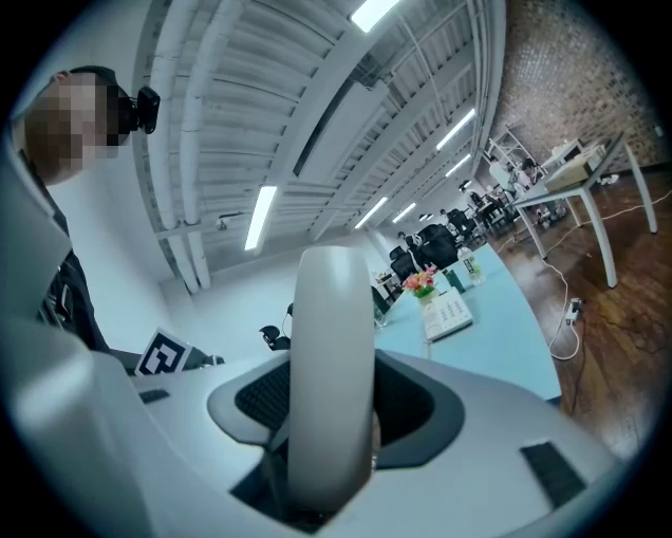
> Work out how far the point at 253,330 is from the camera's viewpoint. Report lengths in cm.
237.9 cm
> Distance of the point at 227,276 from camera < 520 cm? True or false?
true
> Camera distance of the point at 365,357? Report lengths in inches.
3.0 in
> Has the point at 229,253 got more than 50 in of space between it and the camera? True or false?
true
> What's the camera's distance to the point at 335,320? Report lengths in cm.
7.9 cm
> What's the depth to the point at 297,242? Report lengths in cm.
376.4 cm
